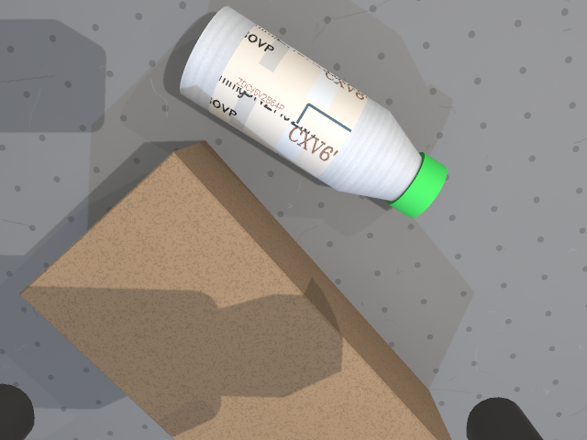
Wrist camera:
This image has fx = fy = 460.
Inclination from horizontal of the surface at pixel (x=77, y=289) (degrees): 0 deg
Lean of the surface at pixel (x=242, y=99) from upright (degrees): 68 deg
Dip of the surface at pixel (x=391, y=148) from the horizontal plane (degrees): 32 deg
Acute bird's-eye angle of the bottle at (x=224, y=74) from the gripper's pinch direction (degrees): 30 deg
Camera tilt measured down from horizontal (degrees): 76 deg
